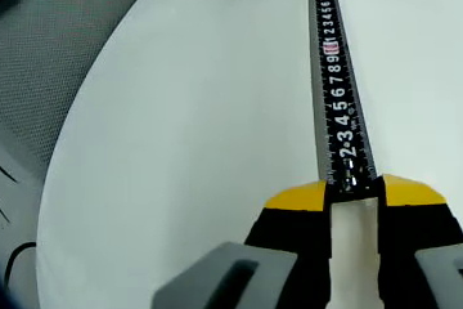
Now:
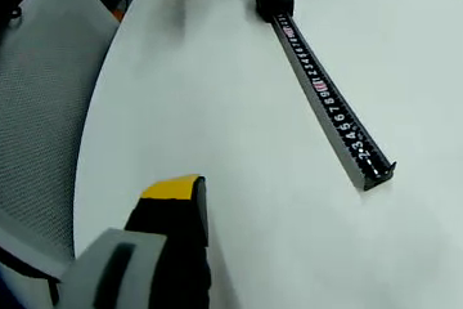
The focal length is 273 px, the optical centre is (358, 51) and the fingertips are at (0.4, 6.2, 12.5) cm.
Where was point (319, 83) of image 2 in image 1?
[332, 44]
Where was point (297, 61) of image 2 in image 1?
[316, 15]
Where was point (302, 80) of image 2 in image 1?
[313, 38]
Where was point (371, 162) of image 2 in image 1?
[353, 165]
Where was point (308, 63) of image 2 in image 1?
[328, 19]
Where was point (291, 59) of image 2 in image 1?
[311, 13]
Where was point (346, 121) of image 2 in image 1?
[344, 99]
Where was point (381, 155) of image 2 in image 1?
[370, 160]
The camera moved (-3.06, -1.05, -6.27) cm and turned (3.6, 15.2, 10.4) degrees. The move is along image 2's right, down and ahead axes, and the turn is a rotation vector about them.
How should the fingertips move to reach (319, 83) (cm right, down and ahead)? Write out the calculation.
Match in image 1: (332, 44)
Lens distortion: small
Corrected for the turn = (332, 44) rotated by (-3.6, -15.2, -10.4) degrees = (256, 73)
Disparity in x = 256 - 319 = -63 px
Pixels from centre = 256 - 358 = -102 px
Depth = (focal length · move right - pixels from centre · move ahead) / disparity = (273 · (-3.06) - (-102) · (-6.27)) / (-63) = (-835.38 - 639.54) / (-63) = -1474.92 / (-63) = 23.4 cm
Right of the camera = (x - centre x) · depth / focal length = (319 - 358) · 23.4 / 273 = -3.3 cm
Down from the camera = (y - centre y) · depth / focal length = (83 - 51) · 23.4 / 273 = 2.7 cm
Offset = (right, down, depth) - fingertips = (-3.3, 2.7, 23.4) - (0.4, 6.2, 12.5) = (-3.7, -3.5, 10.9) cm
Between the fingers? no
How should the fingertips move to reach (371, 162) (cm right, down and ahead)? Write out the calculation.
Match in image 1: (353, 165)
Lens distortion: small
Corrected for the turn = (353, 165) rotated by (-3.6, -15.2, -10.4) degrees = (302, 195)
Disparity in x = 302 - 371 = -69 px
Pixels from centre = 302 - 358 = -56 px
Depth = (focal length · move right - pixels from centre · move ahead) / disparity = (273 · (-3.06) - (-56) · (-6.27)) / (-69) = (-835.38 - 351.12) / (-69) = -1186.5 / (-69) = 17.2 cm
Right of the camera ≈ 0.9 cm
Down from the camera ≈ 7.4 cm
Offset = (right, down, depth) - fingertips = (0.9, 7.4, 17.2) - (0.4, 6.2, 12.5) = (0.5, 1.2, 4.7) cm
Between the fingers? no
